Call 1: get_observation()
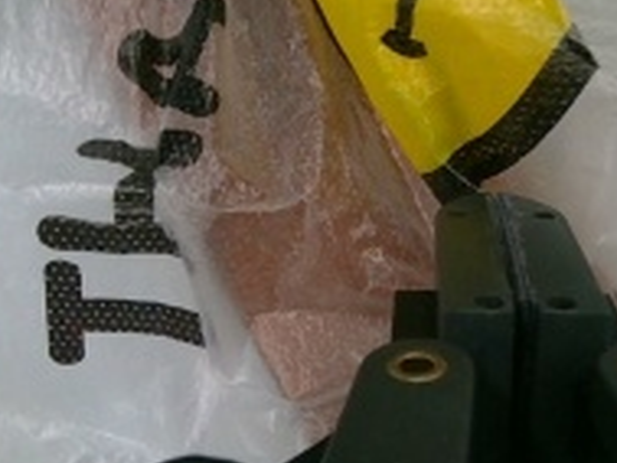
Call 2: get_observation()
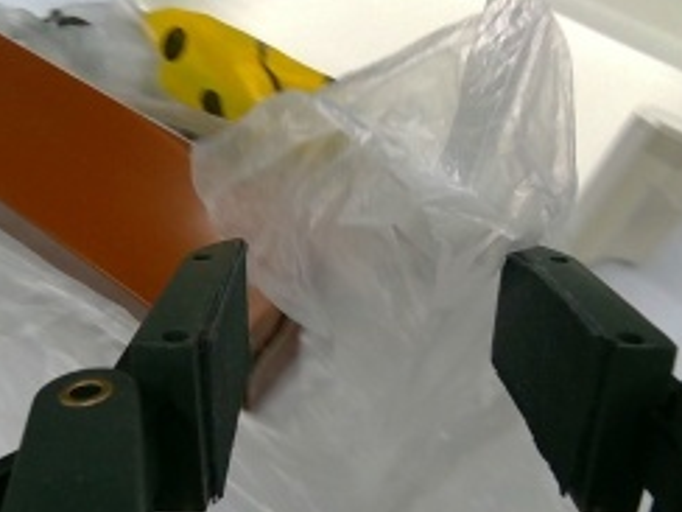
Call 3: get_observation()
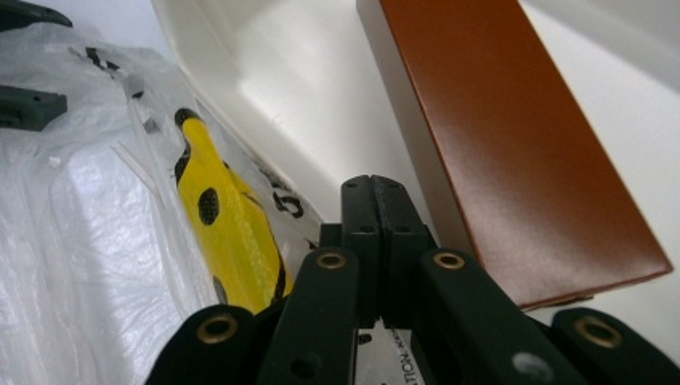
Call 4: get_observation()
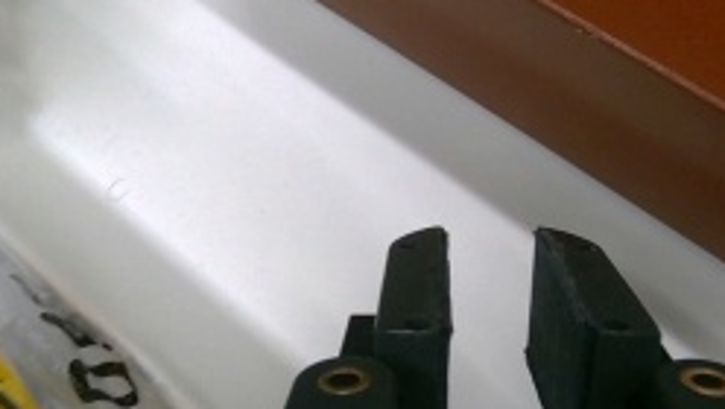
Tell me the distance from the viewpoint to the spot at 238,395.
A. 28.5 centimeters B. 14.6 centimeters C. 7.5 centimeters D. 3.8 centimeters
B
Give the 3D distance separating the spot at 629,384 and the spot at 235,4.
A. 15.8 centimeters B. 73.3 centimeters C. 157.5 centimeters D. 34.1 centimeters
A
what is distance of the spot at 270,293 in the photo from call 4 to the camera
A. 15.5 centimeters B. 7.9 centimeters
A
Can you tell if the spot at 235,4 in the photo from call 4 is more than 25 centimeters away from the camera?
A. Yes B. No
B
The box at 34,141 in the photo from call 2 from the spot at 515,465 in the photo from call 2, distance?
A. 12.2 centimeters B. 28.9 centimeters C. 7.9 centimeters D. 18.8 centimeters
D
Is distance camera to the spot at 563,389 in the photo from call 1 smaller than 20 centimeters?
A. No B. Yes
B
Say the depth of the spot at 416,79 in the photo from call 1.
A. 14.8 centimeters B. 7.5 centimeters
A
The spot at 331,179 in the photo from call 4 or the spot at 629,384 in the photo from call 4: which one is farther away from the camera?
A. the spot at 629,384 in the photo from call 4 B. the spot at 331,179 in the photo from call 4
B
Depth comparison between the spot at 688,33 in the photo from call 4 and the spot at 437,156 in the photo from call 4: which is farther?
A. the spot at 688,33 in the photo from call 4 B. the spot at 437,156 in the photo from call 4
B
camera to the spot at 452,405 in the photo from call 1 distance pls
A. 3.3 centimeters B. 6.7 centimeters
B
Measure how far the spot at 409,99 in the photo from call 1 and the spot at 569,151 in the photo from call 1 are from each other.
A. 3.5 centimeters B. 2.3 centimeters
A
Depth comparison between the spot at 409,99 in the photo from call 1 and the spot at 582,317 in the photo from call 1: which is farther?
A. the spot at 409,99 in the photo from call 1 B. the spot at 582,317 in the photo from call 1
A
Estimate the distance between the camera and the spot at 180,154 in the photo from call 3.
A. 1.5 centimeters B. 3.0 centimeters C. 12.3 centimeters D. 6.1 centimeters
C
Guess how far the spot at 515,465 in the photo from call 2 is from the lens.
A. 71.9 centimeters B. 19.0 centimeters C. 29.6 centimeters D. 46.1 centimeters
B
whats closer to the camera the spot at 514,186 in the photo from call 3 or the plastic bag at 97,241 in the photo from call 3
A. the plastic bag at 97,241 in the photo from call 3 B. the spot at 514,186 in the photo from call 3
B
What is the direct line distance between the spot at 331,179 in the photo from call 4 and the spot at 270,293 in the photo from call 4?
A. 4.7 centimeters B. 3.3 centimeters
B
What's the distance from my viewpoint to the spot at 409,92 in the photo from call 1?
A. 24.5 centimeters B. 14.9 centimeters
B
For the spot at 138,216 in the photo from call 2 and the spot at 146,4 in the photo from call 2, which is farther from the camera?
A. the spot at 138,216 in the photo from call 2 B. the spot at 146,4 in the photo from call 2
B
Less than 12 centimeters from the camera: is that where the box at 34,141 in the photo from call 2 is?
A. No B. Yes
A
